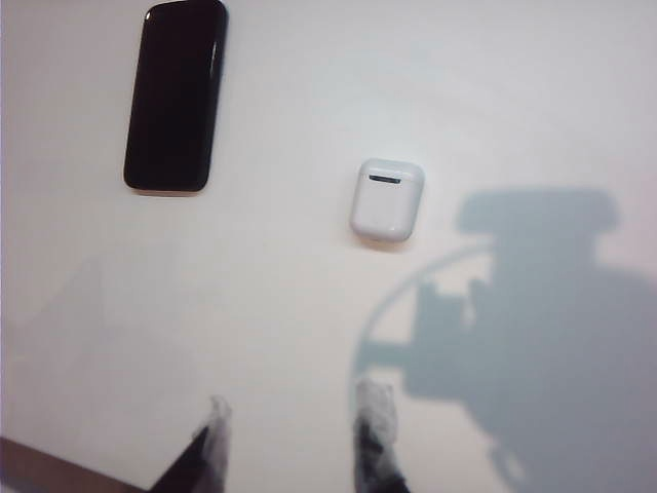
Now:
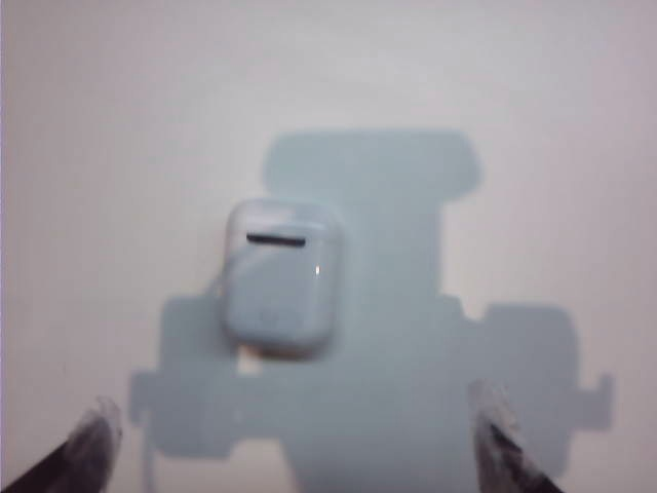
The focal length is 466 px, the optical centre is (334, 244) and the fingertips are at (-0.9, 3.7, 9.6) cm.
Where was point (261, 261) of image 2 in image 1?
[375, 190]
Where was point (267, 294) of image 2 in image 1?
[376, 207]
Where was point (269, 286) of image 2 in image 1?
[377, 203]
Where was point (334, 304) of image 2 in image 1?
[413, 219]
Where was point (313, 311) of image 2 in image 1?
[399, 220]
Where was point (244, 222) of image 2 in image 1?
[369, 169]
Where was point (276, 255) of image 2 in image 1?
[383, 187]
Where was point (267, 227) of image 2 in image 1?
[380, 172]
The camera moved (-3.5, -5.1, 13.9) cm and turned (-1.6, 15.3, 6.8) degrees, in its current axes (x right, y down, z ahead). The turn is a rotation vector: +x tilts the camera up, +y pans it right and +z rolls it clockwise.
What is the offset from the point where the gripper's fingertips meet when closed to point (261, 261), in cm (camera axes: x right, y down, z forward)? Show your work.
Same point in image 1: (375, 190)
Lens distortion: small
Corrected for the turn = (375, 190) rotated by (1.6, -15.3, -6.8) degrees = (242, 179)
Parallax in y = 179 - 261 = -82 px
Pixels from centre = 179 - 244 = -65 px
Depth = (focal length · move down - pixels from centre · move ahead) / parallax = (466 · (-5.1) - (-65) · 13.9) / (-82) = (-2376.6 - (-903.5)) / (-82) = -1473.1 / (-82) = 18.0 cm
Right of the camera = (x - centre x) · depth / focal length = (261 - 334) · 18.0 / 466 = -2.8 cm
Down from the camera = (y - centre y) · depth / focal length = (261 - 244) · 18.0 / 466 = 0.7 cm
From the fingertips = (right, down, depth) - fingertips = (-2.8, 0.7, 18.0) - (-0.9, 3.7, 9.6) = (-1.9, -3.0, 8.4) cm
Between the fingers? no
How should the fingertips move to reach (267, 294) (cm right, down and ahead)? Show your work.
Same point in image 1: (376, 207)
Lens distortion: small
Corrected for the turn = (376, 207) rotated by (1.6, -15.3, -6.8) degrees = (245, 196)
Parallax in y = 196 - 294 = -98 px
Pixels from centre = 196 - 244 = -48 px
Depth = (focal length · move down - pixels from centre · move ahead) / parallax = (466 · (-5.1) - (-48) · 13.9) / (-98) = (-2376.6 - (-667.2)) / (-98) = -1709.4 / (-98) = 17.4 cm
Right of the camera = (x - centre x) · depth / focal length = (267 - 334) · 17.4 / 466 = -2.5 cm
Down from the camera = (y - centre y) · depth / focal length = (294 - 244) · 17.4 / 466 = 1.9 cm
From the fingertips = (right, down, depth) - fingertips = (-2.5, 1.9, 17.4) - (-0.9, 3.7, 9.6) = (-1.6, -1.8, 7.8) cm
Between the fingers? no
